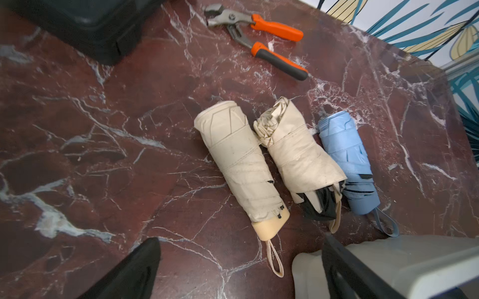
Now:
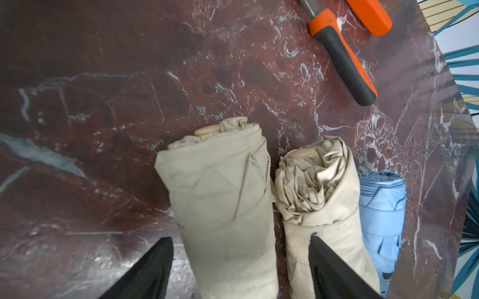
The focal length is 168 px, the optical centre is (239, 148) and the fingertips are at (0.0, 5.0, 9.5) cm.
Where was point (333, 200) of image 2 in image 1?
[282, 121]
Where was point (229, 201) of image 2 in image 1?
[226, 126]
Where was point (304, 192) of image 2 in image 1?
[266, 123]
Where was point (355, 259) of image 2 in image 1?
[309, 150]
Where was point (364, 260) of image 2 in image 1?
[317, 150]
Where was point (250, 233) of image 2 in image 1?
[241, 140]
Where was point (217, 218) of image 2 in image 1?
[223, 134]
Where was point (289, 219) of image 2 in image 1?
[268, 144]
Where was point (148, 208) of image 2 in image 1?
[195, 159]
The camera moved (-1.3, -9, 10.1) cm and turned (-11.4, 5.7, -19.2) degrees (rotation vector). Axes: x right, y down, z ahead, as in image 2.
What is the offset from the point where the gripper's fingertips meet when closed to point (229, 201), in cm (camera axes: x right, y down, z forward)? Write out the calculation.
In image 1: (226, 126)
Lens distortion: small
With the camera's turn undone = (226, 126) rotated by (11.4, -5.7, 19.2) degrees = (222, 85)
Disparity in y = 85 - 201 = -116 px
Pixels from centre = 85 - 148 = -63 px
Depth = (focal length * move down - pixels from centre * move ahead) / disparity = (168 * (-9) - (-63) * 10.1) / (-116) = (-1512 - (-636.3)) / (-116) = -875.7 / (-116) = 7.5 cm
Right of the camera ≈ -0.4 cm
Down from the camera ≈ 2.2 cm
From the fingertips = (right, down, depth) - fingertips = (-0.4, 2.2, 7.5) - (0.0, 5.0, 9.5) = (-0.4, -2.8, -2.0) cm
Would closing now pinch that exact spot? no
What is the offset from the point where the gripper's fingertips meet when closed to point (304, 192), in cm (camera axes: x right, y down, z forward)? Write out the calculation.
In image 1: (266, 123)
Lens distortion: small
With the camera's turn undone = (266, 123) rotated by (11.4, -5.7, 19.2) degrees = (263, 97)
Disparity in y = 97 - 192 = -95 px
Pixels from centre = 97 - 148 = -51 px
Depth = (focal length * move down - pixels from centre * move ahead) / disparity = (168 * (-9) - (-51) * 10.1) / (-95) = (-1512 - (-515.1)) / (-95) = -996.9 / (-95) = 10.5 cm
Right of the camera ≈ 4.1 cm
Down from the camera ≈ 2.6 cm
From the fingertips = (right, down, depth) - fingertips = (4.1, 2.6, 10.5) - (0.0, 5.0, 9.5) = (4.1, -2.4, 1.0) cm
Would closing now pinch that exact spot? no
